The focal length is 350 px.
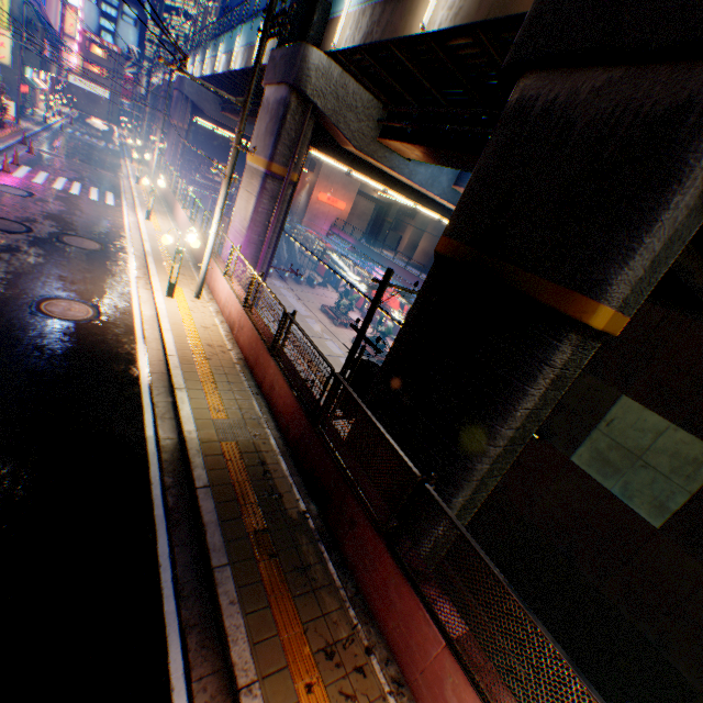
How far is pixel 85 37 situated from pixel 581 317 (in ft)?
309

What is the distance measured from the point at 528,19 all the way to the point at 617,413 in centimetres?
1176

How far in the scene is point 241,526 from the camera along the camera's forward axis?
547 cm

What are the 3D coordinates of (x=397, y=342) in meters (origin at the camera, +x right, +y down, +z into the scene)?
(0.99, -0.20, 7.60)

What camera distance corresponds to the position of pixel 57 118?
138 ft

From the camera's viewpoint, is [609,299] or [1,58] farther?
[1,58]

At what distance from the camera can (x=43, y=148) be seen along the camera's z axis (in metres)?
24.8

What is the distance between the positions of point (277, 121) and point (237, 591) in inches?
620

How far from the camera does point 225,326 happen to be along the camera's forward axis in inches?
443

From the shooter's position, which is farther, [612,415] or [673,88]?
[612,415]

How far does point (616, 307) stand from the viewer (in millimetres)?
4996

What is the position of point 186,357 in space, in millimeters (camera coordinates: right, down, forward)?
(-4192, 153, 8914)

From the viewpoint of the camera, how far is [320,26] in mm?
13094

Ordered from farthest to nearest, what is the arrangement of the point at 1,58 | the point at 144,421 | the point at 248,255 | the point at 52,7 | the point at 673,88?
the point at 52,7, the point at 1,58, the point at 248,255, the point at 144,421, the point at 673,88

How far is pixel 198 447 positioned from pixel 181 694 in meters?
3.50

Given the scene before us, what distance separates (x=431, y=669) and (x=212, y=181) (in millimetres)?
51867

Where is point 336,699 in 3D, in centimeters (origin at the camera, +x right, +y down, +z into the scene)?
(-17, 403, 407)

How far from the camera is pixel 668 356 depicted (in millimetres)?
11281

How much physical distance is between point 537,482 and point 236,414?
12.3 m

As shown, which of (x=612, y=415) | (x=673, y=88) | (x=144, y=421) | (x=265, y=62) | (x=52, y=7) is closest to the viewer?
(x=673, y=88)

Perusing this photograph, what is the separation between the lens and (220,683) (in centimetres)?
393

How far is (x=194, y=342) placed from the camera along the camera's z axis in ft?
31.9

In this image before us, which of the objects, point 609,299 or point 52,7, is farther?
point 52,7
